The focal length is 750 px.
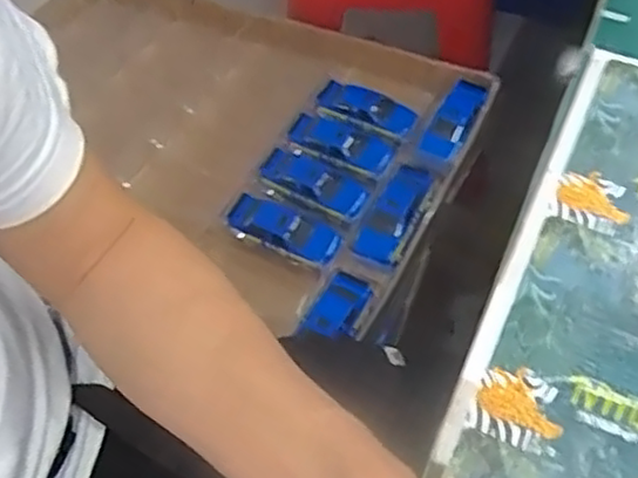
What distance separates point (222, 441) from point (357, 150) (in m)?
0.585

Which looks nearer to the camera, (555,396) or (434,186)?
(555,396)

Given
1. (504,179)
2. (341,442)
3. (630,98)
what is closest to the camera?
(341,442)

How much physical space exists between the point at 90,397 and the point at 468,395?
0.889 ft

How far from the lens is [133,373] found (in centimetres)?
39.6

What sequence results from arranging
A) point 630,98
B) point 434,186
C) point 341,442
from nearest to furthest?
point 341,442 → point 630,98 → point 434,186

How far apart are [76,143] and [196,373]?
0.131 meters

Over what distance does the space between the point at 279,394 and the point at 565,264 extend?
184 millimetres

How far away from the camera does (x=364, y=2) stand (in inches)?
40.28

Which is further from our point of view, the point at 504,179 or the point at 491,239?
the point at 504,179

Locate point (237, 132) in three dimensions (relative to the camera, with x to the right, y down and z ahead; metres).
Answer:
(-0.101, -0.132, 0.934)

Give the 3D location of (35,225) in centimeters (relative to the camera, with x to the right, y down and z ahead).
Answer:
(-15.2, -0.7, 40.8)

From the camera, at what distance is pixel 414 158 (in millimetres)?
884

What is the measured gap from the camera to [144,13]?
44.95 inches

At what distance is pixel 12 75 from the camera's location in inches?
13.61

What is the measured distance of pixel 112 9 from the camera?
1.151m

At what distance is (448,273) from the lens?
1241mm

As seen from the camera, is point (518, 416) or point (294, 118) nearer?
point (518, 416)

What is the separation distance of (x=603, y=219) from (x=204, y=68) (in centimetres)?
70.0

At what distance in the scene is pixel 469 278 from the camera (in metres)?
1.229

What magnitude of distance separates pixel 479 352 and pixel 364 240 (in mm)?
430

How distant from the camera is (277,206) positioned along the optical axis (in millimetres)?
856

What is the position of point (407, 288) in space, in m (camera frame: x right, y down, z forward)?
(0.108, 0.061, 0.908)
